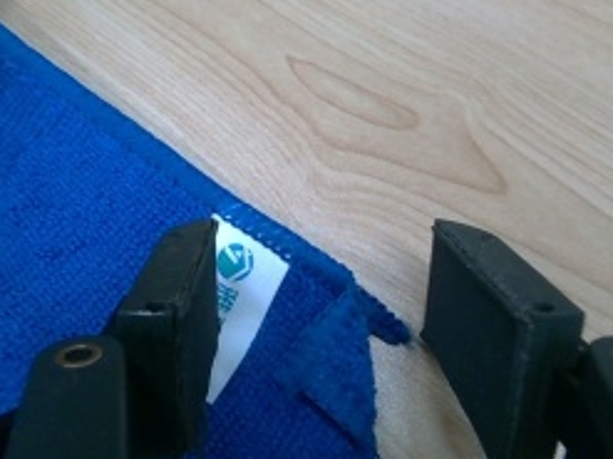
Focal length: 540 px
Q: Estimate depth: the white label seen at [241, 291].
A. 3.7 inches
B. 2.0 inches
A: A
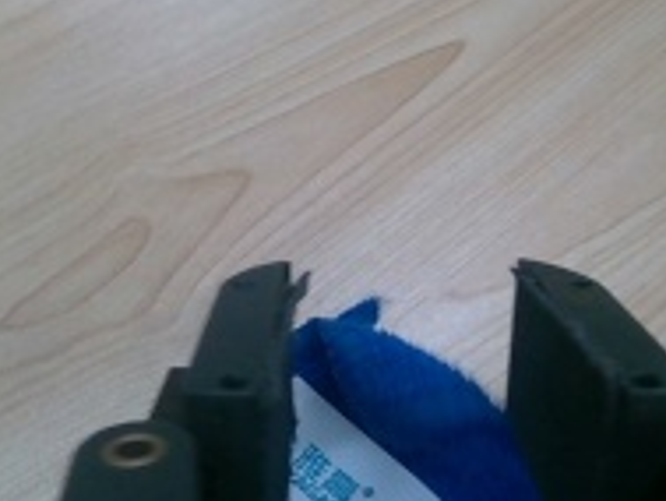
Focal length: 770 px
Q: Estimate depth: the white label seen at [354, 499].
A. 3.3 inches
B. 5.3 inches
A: B
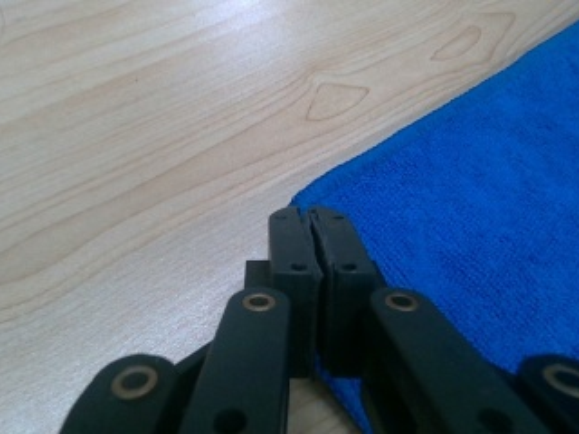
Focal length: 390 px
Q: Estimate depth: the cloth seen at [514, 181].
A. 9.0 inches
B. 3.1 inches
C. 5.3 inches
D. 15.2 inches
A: C
